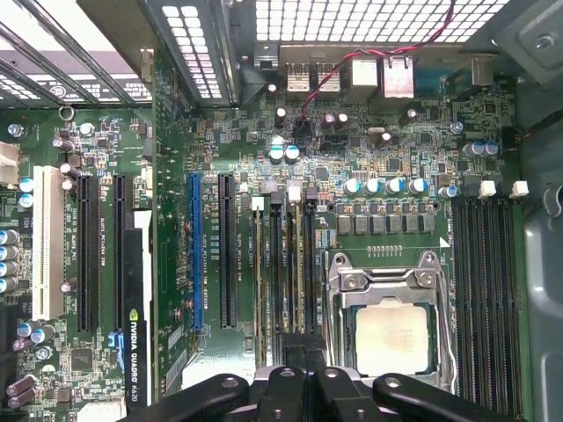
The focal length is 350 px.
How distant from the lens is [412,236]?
21.6 centimetres

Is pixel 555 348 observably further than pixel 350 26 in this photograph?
Yes

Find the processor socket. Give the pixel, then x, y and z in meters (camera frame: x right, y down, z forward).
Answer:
[391, 330], at (0.066, 0.067, 0.205)

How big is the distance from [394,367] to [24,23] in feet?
0.79

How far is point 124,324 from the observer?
139mm

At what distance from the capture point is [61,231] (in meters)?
0.20

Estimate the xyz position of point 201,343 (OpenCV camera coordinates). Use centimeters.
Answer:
(-4.7, 7.6, 20.7)

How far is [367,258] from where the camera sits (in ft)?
0.70

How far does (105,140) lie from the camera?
0.21 metres

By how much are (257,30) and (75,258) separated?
16.4 cm

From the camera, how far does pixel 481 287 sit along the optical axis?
21.3 centimetres

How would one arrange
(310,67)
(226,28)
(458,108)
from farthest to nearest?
(458,108), (310,67), (226,28)

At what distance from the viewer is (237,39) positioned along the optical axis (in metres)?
0.17

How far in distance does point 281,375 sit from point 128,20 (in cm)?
13.6

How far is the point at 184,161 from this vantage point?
182mm

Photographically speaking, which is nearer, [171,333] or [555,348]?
[171,333]

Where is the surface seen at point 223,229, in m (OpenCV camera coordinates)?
(-0.033, 0.008, 0.207)

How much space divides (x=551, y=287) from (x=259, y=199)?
0.598 feet
